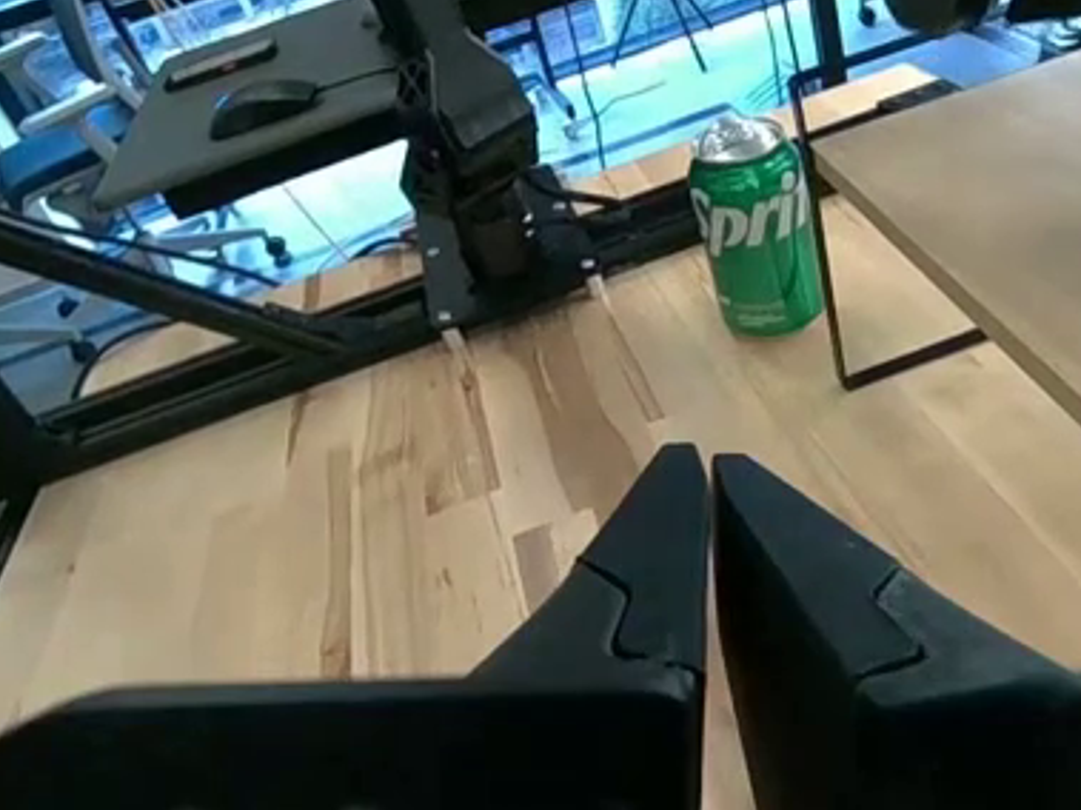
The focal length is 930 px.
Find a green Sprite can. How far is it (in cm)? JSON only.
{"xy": [751, 201], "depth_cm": 50.5}
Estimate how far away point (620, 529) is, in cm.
8.2
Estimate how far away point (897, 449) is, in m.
0.47
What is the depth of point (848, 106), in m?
0.80
